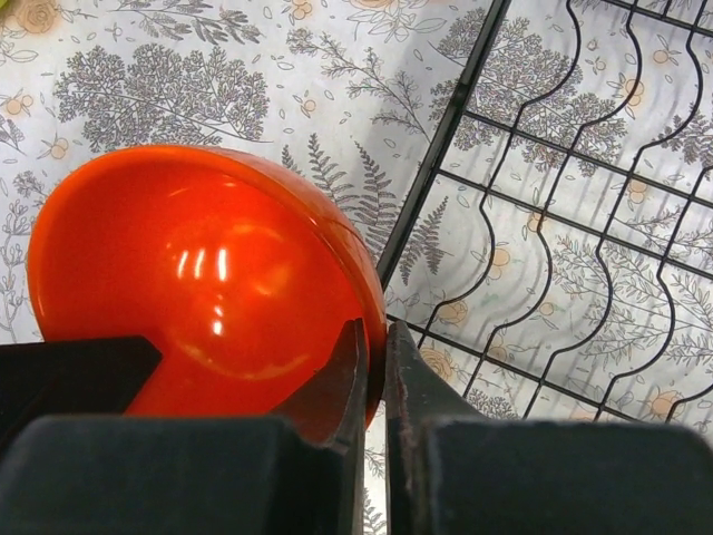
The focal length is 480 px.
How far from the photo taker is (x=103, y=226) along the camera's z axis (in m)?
0.156

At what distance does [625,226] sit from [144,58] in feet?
1.098

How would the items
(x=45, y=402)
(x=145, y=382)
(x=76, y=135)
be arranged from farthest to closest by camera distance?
(x=76, y=135) > (x=145, y=382) > (x=45, y=402)

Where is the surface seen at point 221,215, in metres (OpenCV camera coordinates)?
(-0.048, -0.018, 0.174)

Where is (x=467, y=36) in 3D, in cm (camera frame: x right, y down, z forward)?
(7.1, -14.7, 30.3)

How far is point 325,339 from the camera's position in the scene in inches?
7.02

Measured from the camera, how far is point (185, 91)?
1.086 feet

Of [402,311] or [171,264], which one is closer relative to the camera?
[171,264]

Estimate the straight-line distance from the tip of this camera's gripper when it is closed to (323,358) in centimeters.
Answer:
3.7

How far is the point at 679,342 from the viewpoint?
0.277m

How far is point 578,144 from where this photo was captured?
0.290 metres

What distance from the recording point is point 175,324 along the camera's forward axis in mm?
183

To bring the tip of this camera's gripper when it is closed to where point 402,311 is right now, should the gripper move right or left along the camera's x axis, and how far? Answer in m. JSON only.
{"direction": "right", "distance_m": 0.023}

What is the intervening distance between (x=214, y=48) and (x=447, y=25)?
155mm

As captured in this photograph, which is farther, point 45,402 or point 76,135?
point 76,135

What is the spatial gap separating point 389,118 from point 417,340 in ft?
0.467

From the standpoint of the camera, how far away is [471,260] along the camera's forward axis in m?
0.298

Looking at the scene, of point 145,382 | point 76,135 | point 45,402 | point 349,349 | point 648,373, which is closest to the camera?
point 349,349

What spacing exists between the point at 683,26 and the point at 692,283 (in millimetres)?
157

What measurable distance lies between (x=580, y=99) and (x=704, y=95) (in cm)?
7.3

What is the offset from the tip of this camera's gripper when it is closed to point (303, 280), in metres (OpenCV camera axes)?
(-0.026, -0.015, 0.032)

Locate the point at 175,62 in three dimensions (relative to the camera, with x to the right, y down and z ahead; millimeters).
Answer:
(-123, -139, 333)

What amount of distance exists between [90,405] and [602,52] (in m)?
0.324

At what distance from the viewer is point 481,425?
3.3cm

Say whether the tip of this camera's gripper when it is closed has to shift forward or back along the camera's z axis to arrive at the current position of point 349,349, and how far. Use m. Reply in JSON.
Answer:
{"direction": "back", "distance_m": 0.033}

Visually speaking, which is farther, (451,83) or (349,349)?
(451,83)

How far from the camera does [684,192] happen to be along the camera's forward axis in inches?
11.00
